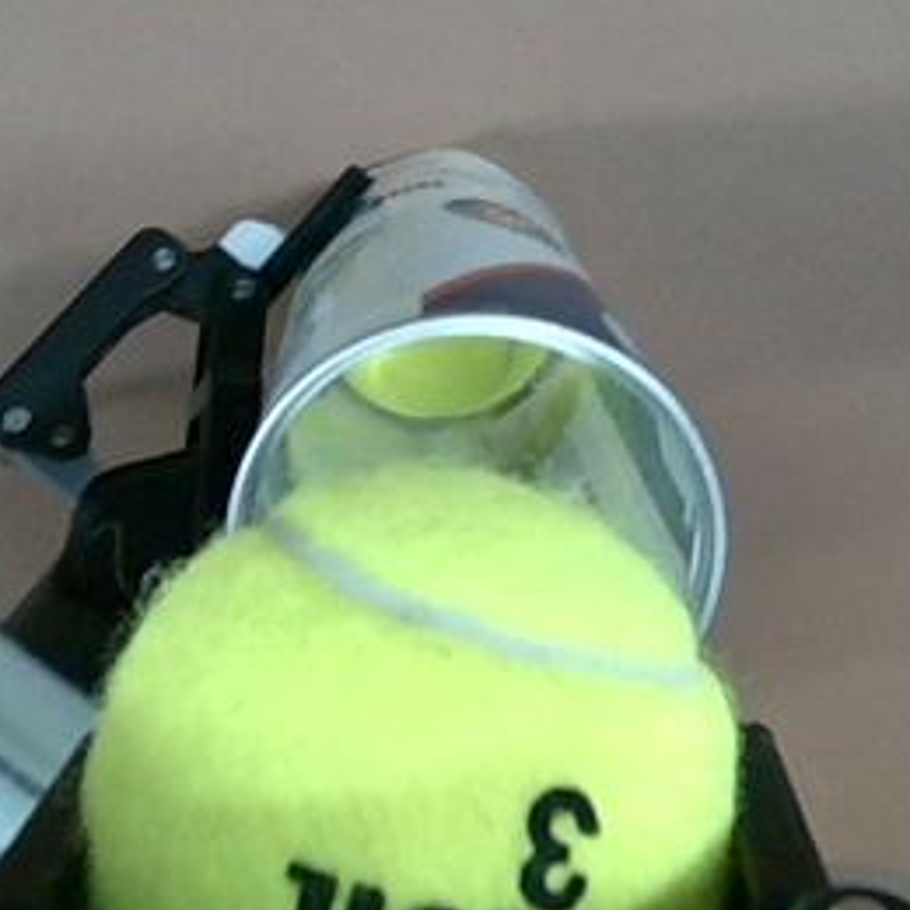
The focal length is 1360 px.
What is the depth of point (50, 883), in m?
0.12
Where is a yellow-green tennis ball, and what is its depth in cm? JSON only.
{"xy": [418, 743], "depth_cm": 11.3}
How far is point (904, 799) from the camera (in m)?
0.47
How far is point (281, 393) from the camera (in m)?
0.21
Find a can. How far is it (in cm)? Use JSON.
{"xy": [449, 334], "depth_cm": 20.6}
